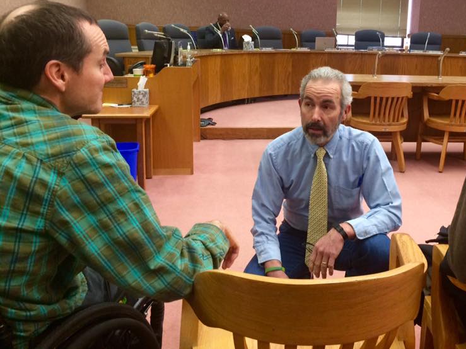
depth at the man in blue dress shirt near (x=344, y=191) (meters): 2.30
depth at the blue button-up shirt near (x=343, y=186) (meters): 2.30
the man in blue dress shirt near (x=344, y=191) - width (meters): 0.44
